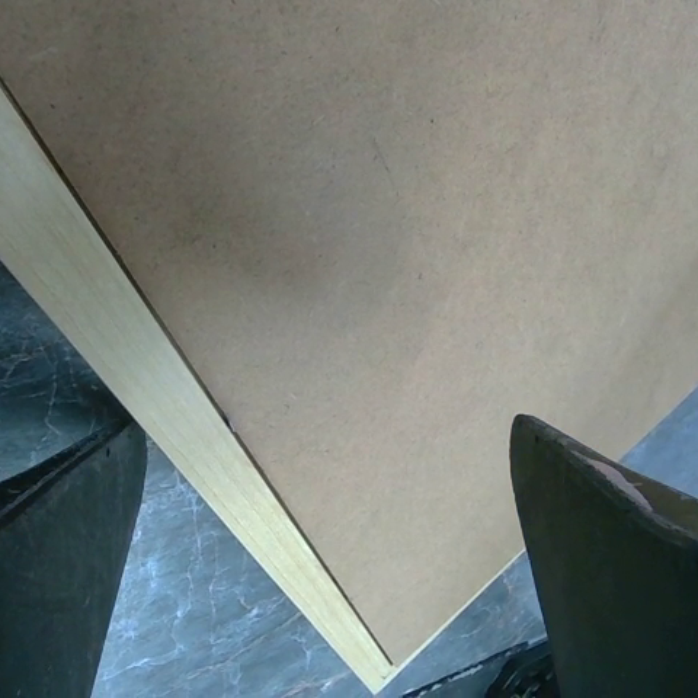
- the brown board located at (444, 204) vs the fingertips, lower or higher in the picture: Higher.
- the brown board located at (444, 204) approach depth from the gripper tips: 6.0 cm.
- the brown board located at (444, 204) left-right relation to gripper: Right.
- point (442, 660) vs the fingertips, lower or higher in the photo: Lower.
